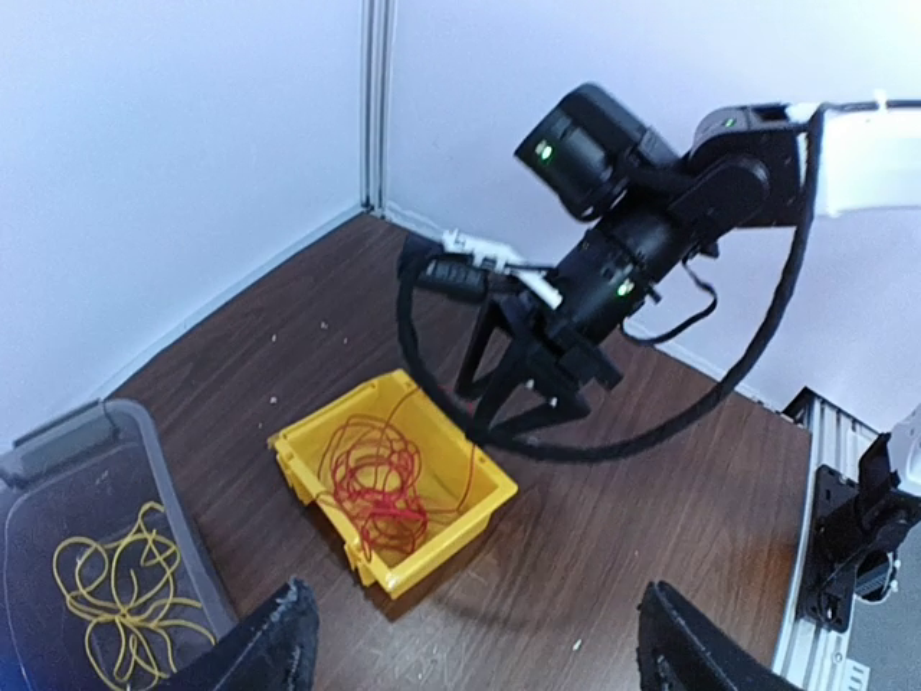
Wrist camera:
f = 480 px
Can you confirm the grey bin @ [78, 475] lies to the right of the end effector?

no

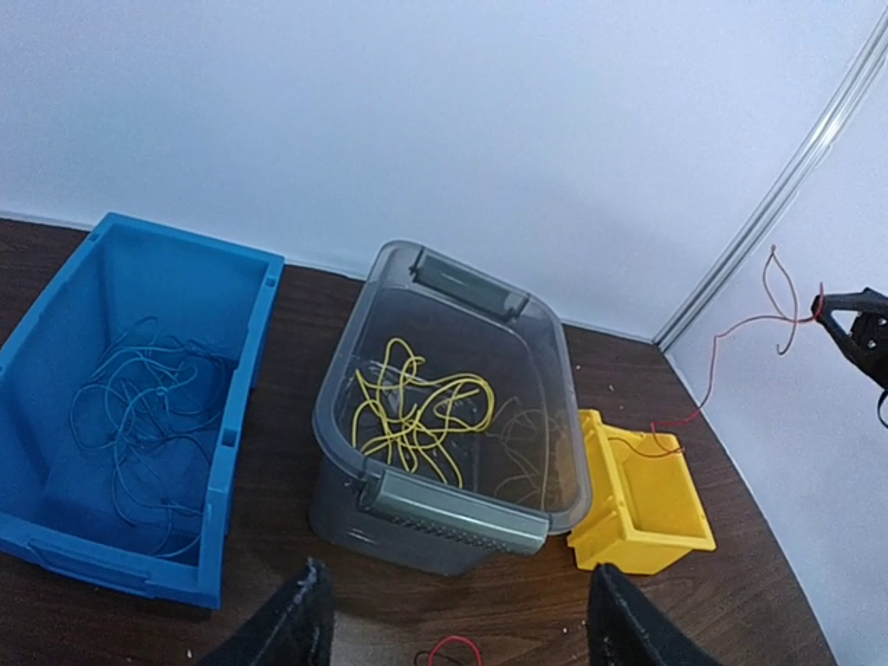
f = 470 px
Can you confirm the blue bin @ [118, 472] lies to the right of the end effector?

no

